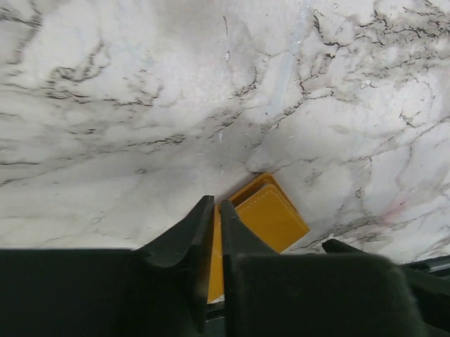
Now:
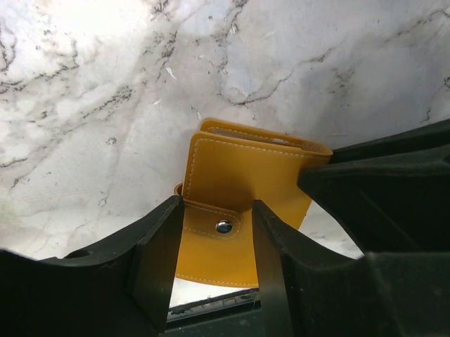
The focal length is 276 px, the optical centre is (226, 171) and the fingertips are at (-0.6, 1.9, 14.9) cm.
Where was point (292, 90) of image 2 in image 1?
[286, 174]
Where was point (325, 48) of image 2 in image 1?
[314, 156]
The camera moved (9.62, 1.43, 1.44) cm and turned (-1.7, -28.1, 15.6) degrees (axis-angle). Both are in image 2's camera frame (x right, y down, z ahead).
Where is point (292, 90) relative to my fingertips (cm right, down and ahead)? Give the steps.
In image 1: (286, 174)
Lens distortion: small
Without the rotation = (286, 174) rotated by (1.7, 28.1, -15.6) degrees = (455, 122)
Shift in x = 455 − 292 = 163 px
Pixels from centre = 455 − 226 = 229 px
Depth = (focal length × move right − pixels from centre × move ahead) / shift = (276 × 9.62 − 229 × 1.44) / 163 = (2655.12 − 329.76) / 163 = 2325.36 / 163 = 14.3 cm
Right of the camera = (x − centre x) × depth / focal length = (292 − 226) × 14.3 / 276 = 3.4 cm
Down from the camera = (y − centre y) × depth / focal length = (90 − 171) × 14.3 / 276 = -4.2 cm
Offset = (right, down, depth) − fingertips = (3.4, -4.2, 14.3) − (-0.6, 1.9, 14.9) = (4.0, -6.1, -0.6) cm
If I closed now, would that point be between the fingertips? no
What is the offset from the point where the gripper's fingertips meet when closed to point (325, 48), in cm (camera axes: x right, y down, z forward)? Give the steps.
In image 1: (314, 156)
Lens distortion: small
Without the rotation = (314, 156) rotated by (1.7, 28.1, -15.6) degrees = (495, 86)
Shift in x = 495 − 325 = 170 px
Pixels from centre = 495 − 226 = 269 px
Depth = (focal length × move right − pixels from centre × move ahead) / shift = (276 × 9.62 − 269 × 1.44) / 170 = (2655.12 − 387.36) / 170 = 2267.76 / 170 = 13.3 cm
Right of the camera = (x − centre x) × depth / focal length = (325 − 226) × 13.3 / 276 = 4.8 cm
Down from the camera = (y − centre y) × depth / focal length = (48 − 171) × 13.3 / 276 = -5.9 cm
Offset = (right, down, depth) − fingertips = (4.8, -5.9, 13.3) − (-0.6, 1.9, 14.9) = (5.4, -7.8, -1.6) cm
If I closed now, would that point be between the fingertips? no
